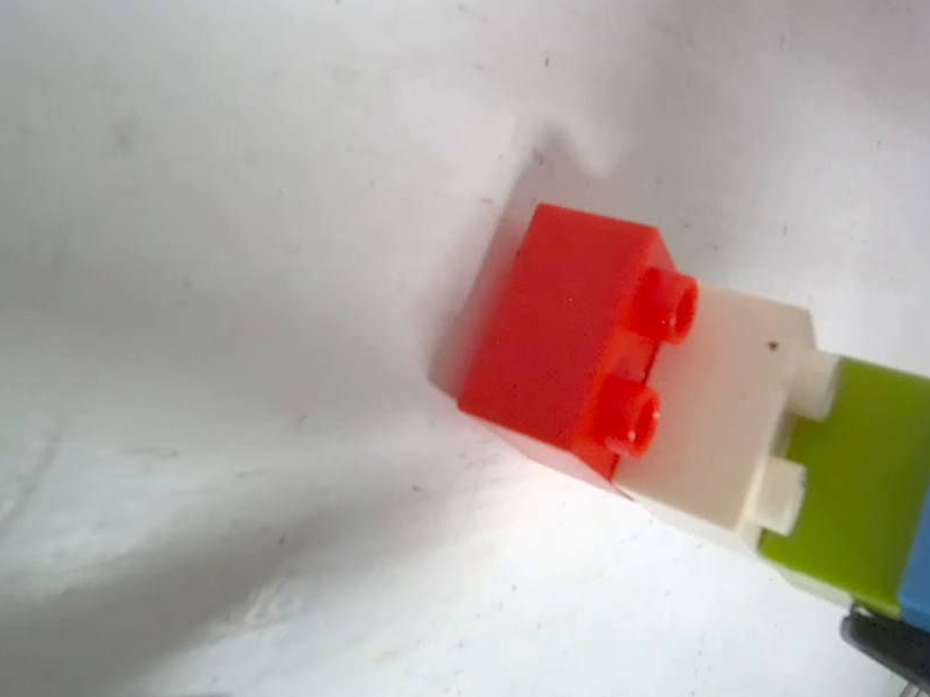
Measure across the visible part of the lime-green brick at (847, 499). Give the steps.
Actual size ≈ 2.8 cm
Edge pixels: (825, 584), (883, 367)
Size in the image = √((883 - 825)² + (584 - 367)²) = 225 px
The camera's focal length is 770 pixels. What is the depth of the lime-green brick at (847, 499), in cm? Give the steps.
Distance from the camera = focal length × actual size / size in the image = 770 × 2.8 / 225 = 9.6 cm
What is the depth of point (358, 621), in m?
0.10
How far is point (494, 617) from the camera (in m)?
0.13
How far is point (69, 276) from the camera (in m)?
0.07
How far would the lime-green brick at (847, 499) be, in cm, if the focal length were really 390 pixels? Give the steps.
Distance from the camera = focal length × actual size / size in the image = 390 × 2.8 / 225 = 4.9 cm
